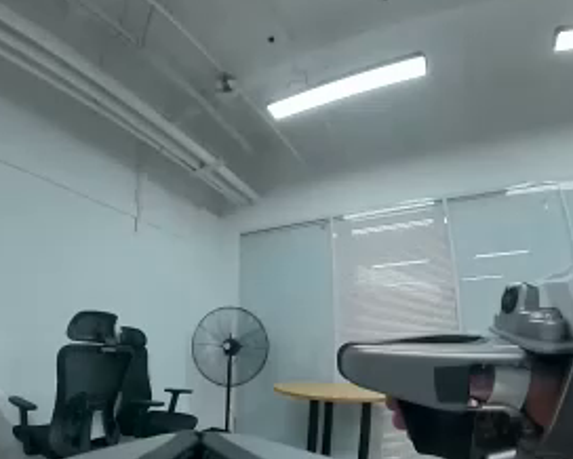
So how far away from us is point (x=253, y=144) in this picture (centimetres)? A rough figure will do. roughly 358 centimetres
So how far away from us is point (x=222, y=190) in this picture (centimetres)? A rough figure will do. roughly 312 centimetres
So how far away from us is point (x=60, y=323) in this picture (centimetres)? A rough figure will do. roughly 160 centimetres
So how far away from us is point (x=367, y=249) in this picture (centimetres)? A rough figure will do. roughly 286 centimetres
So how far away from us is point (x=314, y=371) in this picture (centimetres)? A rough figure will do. roughly 270 centimetres
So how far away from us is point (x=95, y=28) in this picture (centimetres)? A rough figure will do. roughly 210 centimetres
